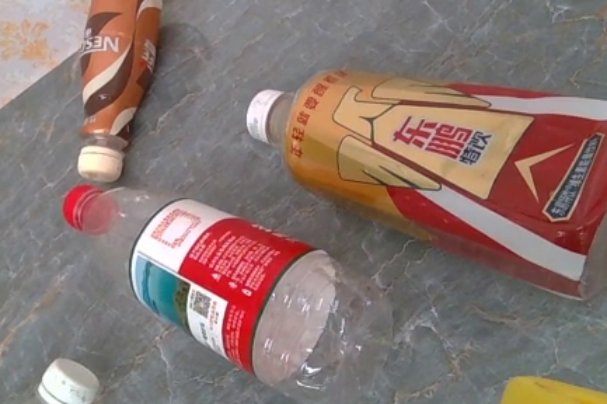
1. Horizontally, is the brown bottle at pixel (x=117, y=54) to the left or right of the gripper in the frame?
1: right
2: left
2
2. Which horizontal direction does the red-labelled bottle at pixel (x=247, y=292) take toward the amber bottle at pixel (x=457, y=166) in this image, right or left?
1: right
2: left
1
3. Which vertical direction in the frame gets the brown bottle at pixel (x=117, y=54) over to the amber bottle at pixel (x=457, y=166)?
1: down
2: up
1
